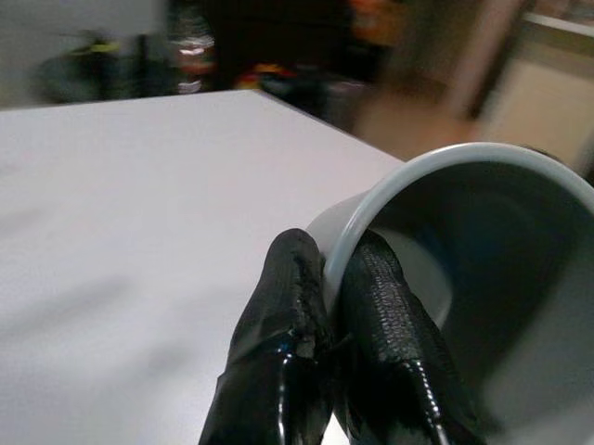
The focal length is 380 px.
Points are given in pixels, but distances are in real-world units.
line length the spot at pixel x=153, y=304 to the spot at pixel x=484, y=310 - 0.210 meters
the spot at pixel x=302, y=292 depth from viewpoint - 0.064 meters
the spot at pixel x=494, y=220 camera range - 0.113 meters
depth gap the spot at pixel x=129, y=320 vs the spot at pixel x=350, y=223 - 0.170 meters
direct distance the spot at pixel x=494, y=220–the spot at pixel x=350, y=223 - 0.062 meters
farther from camera (the spot at pixel x=484, y=310 vs the spot at pixel x=574, y=371) - the spot at pixel x=484, y=310
sensor-to-spot at pixel x=153, y=304 distance - 0.257 meters
